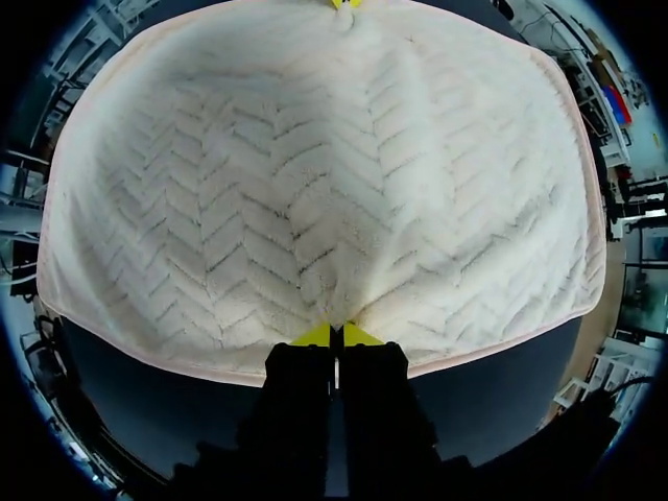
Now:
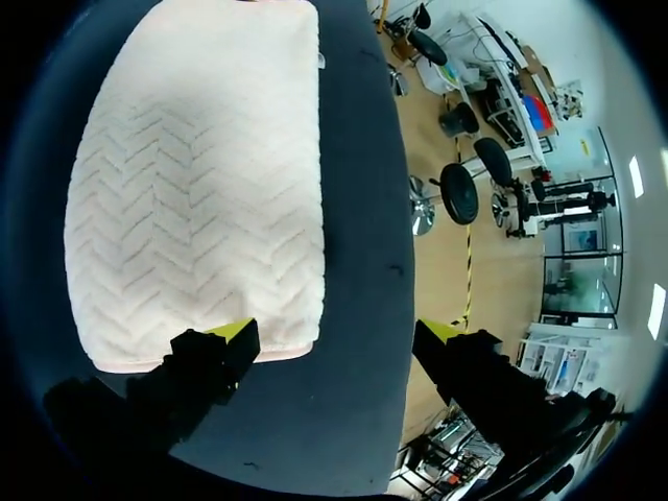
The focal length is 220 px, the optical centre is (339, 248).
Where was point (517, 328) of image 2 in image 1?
[593, 341]
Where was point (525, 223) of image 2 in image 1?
[613, 226]
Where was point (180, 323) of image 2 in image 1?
[513, 320]
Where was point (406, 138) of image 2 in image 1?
hidden
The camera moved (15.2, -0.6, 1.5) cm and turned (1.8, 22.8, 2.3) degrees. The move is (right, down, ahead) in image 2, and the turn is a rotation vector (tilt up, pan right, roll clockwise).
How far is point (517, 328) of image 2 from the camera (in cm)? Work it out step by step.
Same point in image 1: (593, 341)
Lens distortion: too large to triangulate
Depth ≈ 210.4 cm
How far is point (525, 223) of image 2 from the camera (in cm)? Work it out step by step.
Same point in image 1: (613, 226)
Lens distortion: too large to triangulate
Depth ≈ 167.7 cm
